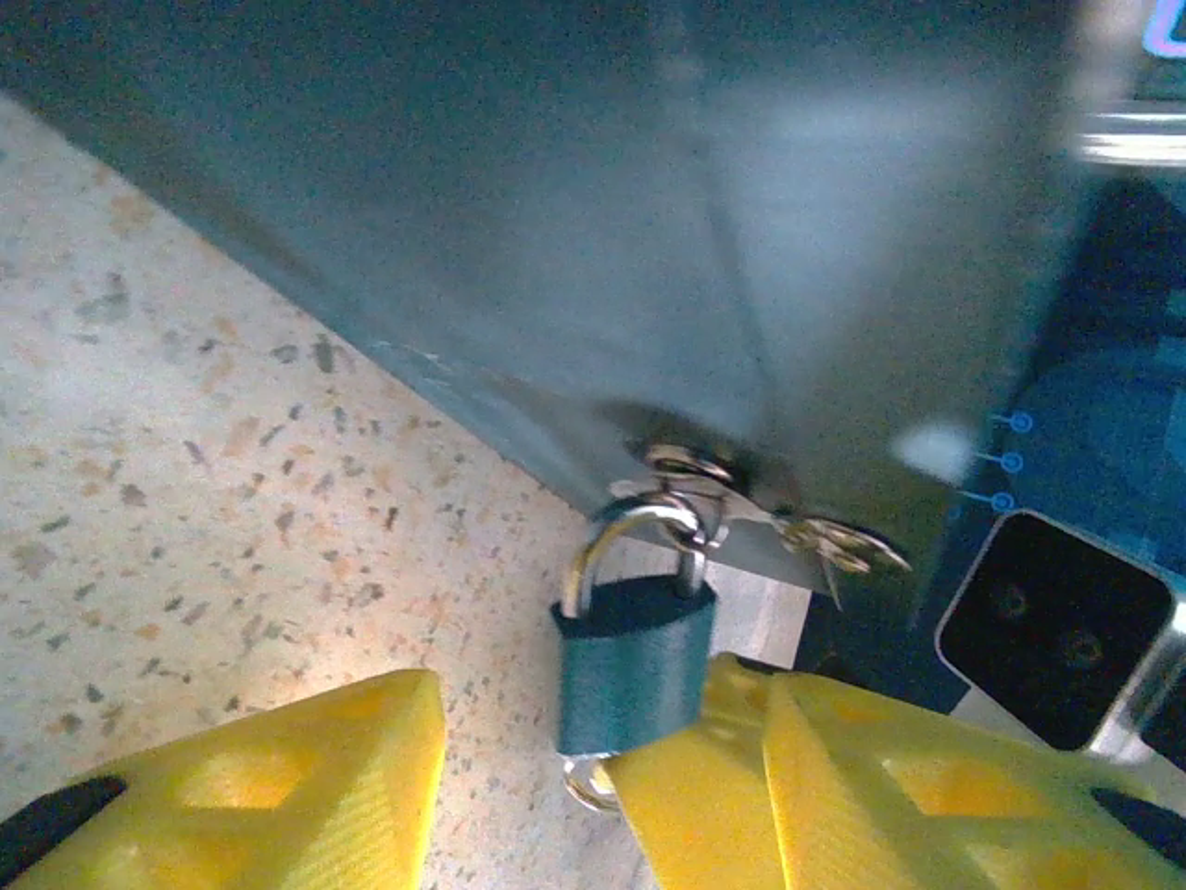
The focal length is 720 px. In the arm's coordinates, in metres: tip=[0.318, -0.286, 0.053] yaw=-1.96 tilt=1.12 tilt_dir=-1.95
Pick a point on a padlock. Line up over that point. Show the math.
Padlock: at (634, 659)
Spot straight below the gripper: (362, 616)
Error right in the image ≈ 0.010 m
Error up in the image ≈ 0.000 m
Image right, in the arm's axes = (cos(yaw), sin(yaw)) = (cos(-1.96), sin(-1.96)) = (-0.379, -0.925)
Image up, in the arm's axes = (-sin(yaw), cos(yaw)) = (0.925, -0.379)
Move = error right * image right + error up * image up = 0.010 * (-0.379, -0.925) + 0.000 * (0.925, -0.379) = (-0.004, -0.009) m
New position = tip + move = (0.318, -0.286) + (-0.004, -0.009) = (0.314, -0.295) m
Distance to move = sqrt((-0.004)^2 + (-0.009)^2) = 0.010 m
Lined up before moving (within 0.02 m)? 0.010 < 0.02, so yes
